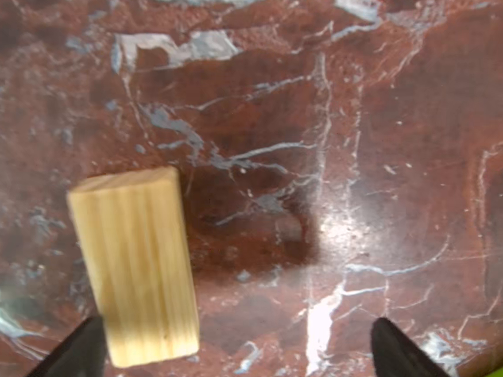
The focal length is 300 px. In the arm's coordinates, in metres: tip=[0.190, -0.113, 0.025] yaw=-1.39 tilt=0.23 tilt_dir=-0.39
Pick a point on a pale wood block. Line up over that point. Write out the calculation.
Pale wood block: at (134, 266)
Going straight down, the gripper lands at: (231, 291)
Error right in the picture ≈ -0.030 m
Error up in the picture ≈ 0.023 m
Picture right, in the arm's axes = (cos(yaw), sin(yaw)) = (cos(-1.39), sin(-1.39)) = (0.180, -0.984)
Picture up, in the arm's axes = (-sin(yaw), cos(yaw)) = (0.984, 0.180)
Move = error right × picture right + error up × picture up = -0.030 × (0.180, -0.984) + 0.023 × (0.984, 0.180) = (0.017, 0.034) m
New position = tip + move = (0.190, -0.113) + (0.017, 0.034) = (0.207, -0.079) m
Distance to move = √(0.017² + 0.034²) = 0.038 m
Lined up before the move (within 0.02 m)? 0.038 ≥ 0.02, so no
